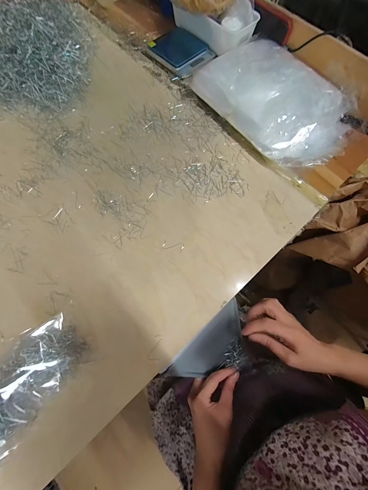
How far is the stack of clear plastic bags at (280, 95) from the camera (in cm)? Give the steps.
Edge pixels: (224, 53), (335, 154)
Actual size ≈ 29.7 cm
Size in pixels = sqrt((335 - 224)^2 + (154 - 53)^2) = 150 px
Focal length ≈ 210 px
Distance from the camera = focal length * actual size / size in pixels = 210 * 29.7 / 150 = 41.6 cm
